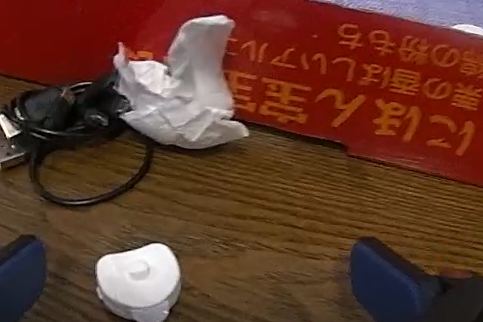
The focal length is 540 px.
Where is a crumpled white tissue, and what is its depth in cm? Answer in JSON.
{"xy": [182, 89], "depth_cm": 20.3}
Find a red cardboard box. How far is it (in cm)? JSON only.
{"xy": [344, 99], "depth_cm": 20.9}
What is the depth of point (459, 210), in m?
0.20
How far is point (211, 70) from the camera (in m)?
0.21
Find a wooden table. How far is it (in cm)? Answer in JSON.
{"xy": [272, 244], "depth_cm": 19.1}
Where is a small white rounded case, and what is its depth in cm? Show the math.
Location: (138, 280)
Endpoints: (99, 298), (181, 278)
Apparent size = sqrt((181 - 99)^2 + (298 - 278)^2) = 84 px
Real size ≈ 2.6 cm
Distance from the camera = focal length * real size / apparent size = 540 * 2.6 / 84 = 16.7 cm
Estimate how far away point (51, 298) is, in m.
0.17
